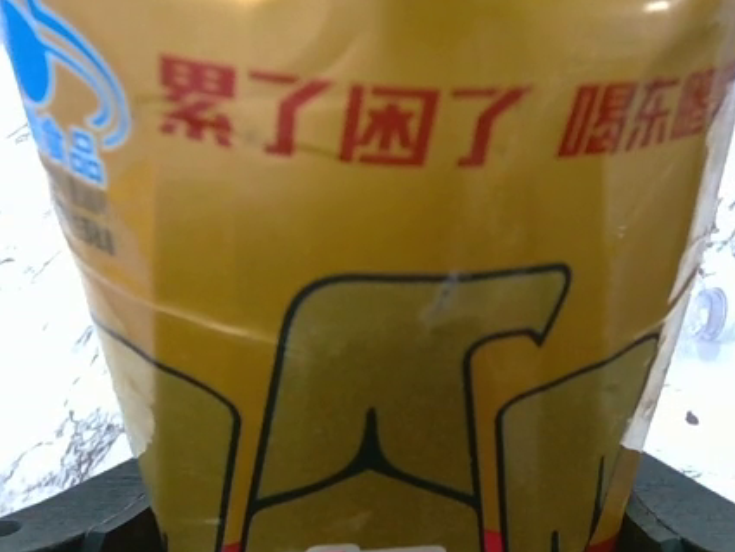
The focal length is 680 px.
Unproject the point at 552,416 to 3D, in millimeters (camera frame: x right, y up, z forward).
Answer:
(18, -14, 64)

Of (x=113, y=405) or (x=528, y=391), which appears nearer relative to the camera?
(x=528, y=391)

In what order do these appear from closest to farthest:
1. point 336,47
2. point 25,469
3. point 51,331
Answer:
point 336,47
point 25,469
point 51,331

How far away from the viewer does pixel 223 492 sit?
66 mm

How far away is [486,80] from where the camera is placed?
0.05m

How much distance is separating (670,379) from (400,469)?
387 millimetres

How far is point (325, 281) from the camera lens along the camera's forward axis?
0.181 ft

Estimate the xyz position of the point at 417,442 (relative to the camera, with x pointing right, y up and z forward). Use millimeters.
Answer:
(5, -15, 62)

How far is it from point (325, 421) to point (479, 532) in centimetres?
2.1

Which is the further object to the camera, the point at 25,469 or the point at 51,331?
the point at 51,331

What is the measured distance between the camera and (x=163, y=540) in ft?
0.27

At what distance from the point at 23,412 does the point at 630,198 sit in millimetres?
434

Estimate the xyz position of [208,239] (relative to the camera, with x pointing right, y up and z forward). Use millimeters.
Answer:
(-12, 3, 56)

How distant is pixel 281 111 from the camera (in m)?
0.05

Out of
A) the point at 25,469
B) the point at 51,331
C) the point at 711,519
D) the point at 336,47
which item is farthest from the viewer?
the point at 51,331

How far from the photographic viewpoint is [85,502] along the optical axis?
0.09 metres

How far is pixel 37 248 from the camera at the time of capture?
47.4 centimetres

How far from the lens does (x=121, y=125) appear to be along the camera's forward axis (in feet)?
0.18

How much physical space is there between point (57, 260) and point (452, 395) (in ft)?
1.51

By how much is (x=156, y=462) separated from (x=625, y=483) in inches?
2.05

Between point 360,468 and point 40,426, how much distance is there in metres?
0.40

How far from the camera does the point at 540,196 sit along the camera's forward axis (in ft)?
0.18

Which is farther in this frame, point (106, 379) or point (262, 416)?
point (106, 379)
